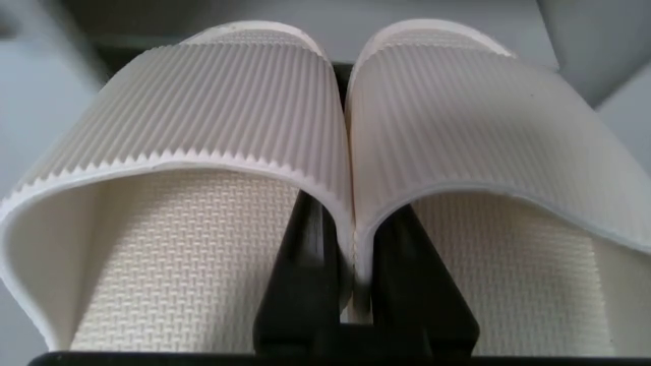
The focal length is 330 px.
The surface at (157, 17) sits 29.9 cm from the camera.
